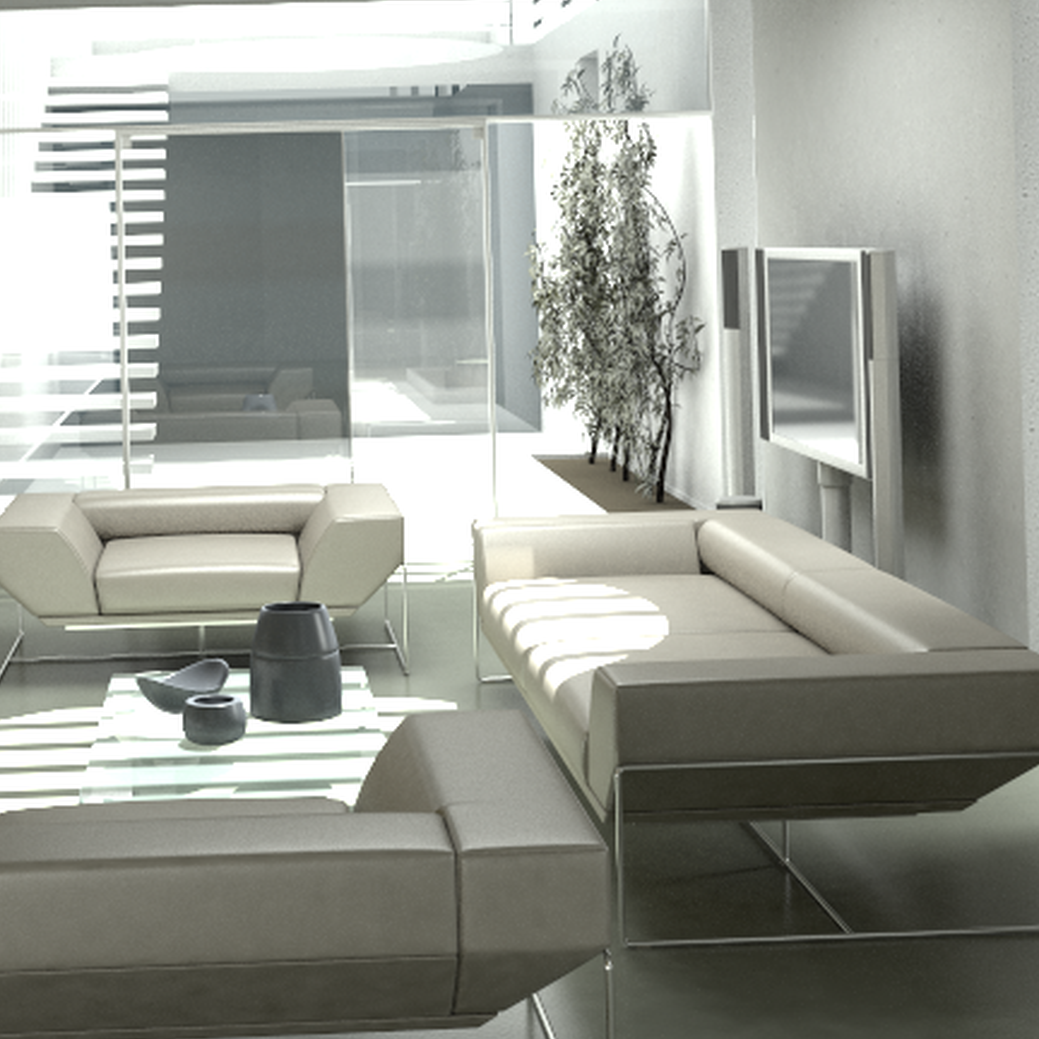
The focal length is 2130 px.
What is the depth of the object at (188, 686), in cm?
617.3
